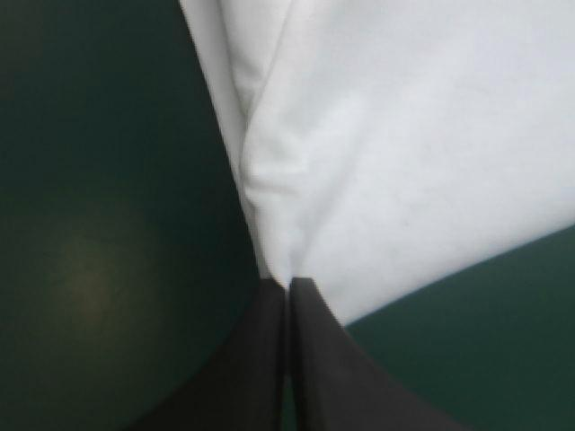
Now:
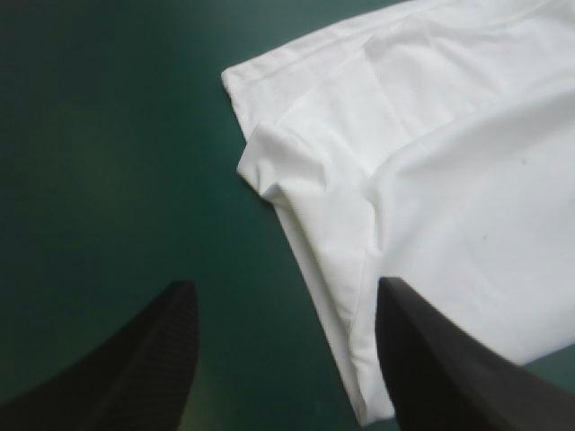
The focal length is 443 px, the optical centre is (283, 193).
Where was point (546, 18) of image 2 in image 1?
out of view
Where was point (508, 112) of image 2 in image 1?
out of view
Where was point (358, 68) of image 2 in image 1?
out of view
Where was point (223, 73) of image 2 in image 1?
out of view
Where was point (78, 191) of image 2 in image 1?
out of view
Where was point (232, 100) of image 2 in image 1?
out of view
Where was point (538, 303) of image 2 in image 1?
out of view
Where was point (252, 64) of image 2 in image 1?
out of view
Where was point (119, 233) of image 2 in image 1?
out of view
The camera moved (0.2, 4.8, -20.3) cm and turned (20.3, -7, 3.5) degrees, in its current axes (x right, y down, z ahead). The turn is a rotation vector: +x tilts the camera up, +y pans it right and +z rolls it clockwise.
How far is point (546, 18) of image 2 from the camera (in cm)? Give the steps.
In image 1: out of view, so can't triangulate
Depth by eye ≈ 41.6 cm
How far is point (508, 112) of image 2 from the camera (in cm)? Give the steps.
In image 1: out of view, so can't triangulate
Depth by eye ≈ 38.8 cm
